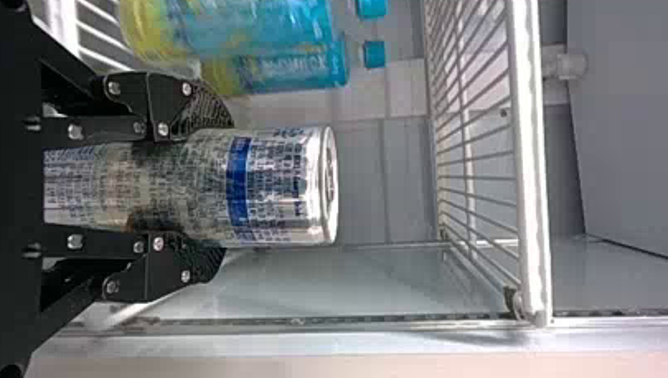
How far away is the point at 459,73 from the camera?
34.9 centimetres

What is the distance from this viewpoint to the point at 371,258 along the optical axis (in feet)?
1.504

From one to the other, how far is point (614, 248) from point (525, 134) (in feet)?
1.070

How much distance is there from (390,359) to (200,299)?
0.660ft

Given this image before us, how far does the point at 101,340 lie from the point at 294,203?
0.672 ft

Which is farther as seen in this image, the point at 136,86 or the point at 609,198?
the point at 609,198

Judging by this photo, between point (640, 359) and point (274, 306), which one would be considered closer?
point (640, 359)

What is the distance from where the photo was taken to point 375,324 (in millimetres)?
244

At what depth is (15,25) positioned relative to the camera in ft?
0.278

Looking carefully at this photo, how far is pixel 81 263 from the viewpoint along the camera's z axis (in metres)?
0.120

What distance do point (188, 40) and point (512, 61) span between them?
0.231 m

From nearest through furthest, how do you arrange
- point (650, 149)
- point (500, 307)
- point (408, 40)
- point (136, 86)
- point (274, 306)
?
point (136, 86), point (500, 307), point (274, 306), point (650, 149), point (408, 40)

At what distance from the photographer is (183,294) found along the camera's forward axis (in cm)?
34.8

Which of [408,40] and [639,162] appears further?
[408,40]

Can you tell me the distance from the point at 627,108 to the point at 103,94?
1.607ft

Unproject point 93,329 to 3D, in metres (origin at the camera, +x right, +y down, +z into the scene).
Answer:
(-0.177, 0.103, 0.266)

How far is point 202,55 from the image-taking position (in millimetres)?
290

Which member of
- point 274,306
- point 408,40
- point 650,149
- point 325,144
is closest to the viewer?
point 325,144

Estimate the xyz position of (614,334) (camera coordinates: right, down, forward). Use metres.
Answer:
(0.165, 0.085, 0.205)

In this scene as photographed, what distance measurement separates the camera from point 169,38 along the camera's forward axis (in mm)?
278

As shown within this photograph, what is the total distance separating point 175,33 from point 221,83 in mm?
130

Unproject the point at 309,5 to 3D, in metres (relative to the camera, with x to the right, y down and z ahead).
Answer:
(-0.018, -0.134, 0.260)

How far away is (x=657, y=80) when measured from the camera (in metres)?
0.345
